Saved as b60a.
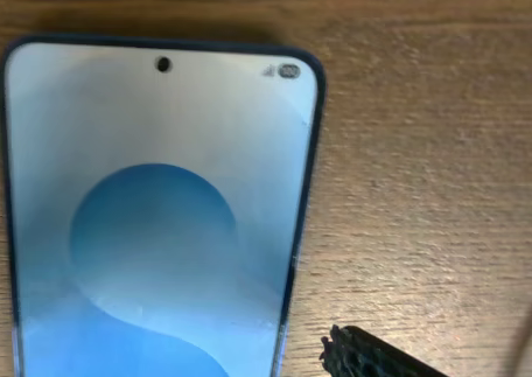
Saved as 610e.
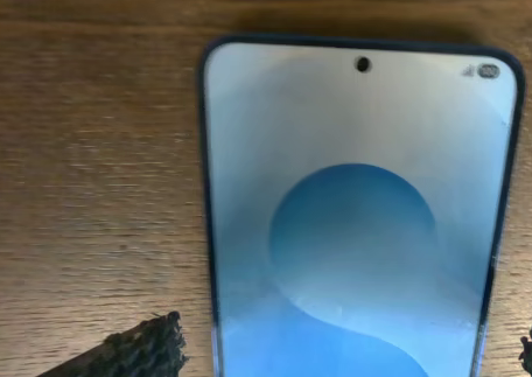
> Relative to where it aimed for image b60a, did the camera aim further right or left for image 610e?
left
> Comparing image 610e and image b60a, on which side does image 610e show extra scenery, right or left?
left
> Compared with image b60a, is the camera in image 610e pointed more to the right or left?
left
